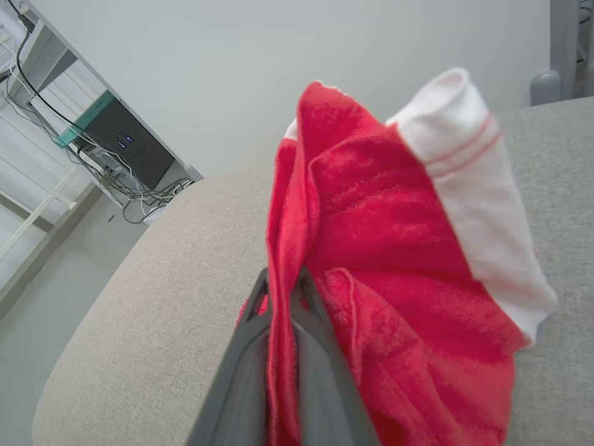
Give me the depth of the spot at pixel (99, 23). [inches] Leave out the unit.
25.2
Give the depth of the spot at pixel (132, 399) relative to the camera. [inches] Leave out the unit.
11.0
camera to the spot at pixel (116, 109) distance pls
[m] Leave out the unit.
1.297
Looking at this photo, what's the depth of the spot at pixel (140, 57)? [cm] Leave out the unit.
68.0
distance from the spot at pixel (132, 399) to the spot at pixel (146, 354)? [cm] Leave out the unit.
4.3
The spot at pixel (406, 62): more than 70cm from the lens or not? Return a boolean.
False
